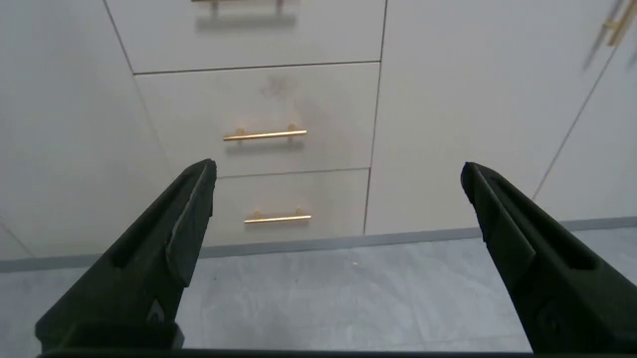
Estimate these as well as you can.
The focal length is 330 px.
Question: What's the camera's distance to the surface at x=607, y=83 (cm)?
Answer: Roughly 61.4 centimetres from the viewpoint.

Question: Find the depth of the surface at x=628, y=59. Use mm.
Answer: That's 583 millimetres.

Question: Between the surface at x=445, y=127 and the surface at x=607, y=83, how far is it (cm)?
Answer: Around 30.8 centimetres, point to point.

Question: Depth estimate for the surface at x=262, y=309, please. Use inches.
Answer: That's 30.0 inches.

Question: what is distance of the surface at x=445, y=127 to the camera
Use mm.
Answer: It's about 656 millimetres away.

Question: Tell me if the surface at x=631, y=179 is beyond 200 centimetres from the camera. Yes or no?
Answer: No.

